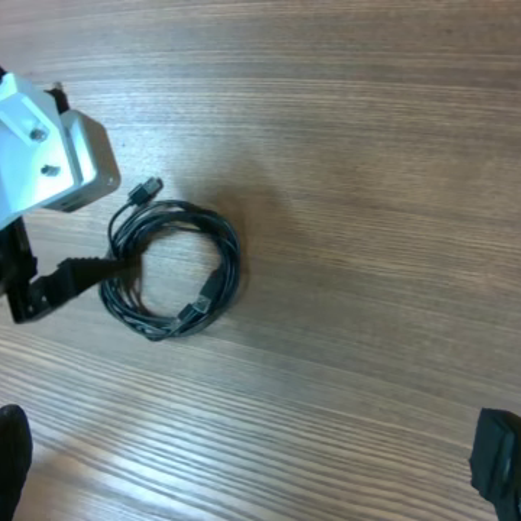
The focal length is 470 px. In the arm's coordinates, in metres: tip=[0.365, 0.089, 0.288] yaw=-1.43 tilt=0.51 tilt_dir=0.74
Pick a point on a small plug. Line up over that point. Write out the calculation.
Small plug: at (145, 190)
Going straight down, the gripper lands at: (371, 298)
Offset right in the picture ≈ -0.207 m
Offset up in the picture ≈ 0.095 m
Picture right, in the arm's axes = (cos(yaw), sin(yaw)) = (cos(-1.43), sin(-1.43)) = (0.140, -0.990)
Picture up, in the arm's axes = (-sin(yaw), cos(yaw)) = (0.990, 0.140)
Move = offset right · picture right + offset up · picture up = -0.207 · (0.140, -0.990) + 0.095 · (0.990, 0.140) = (0.065, 0.218) m
New position = tip + move = (0.365, 0.089) + (0.065, 0.218) = (0.430, 0.307) m
Distance to move = √(0.065² + 0.218²) = 0.227 m
Already lined up (within 0.02 m)? 0.227 ≥ 0.02, so no
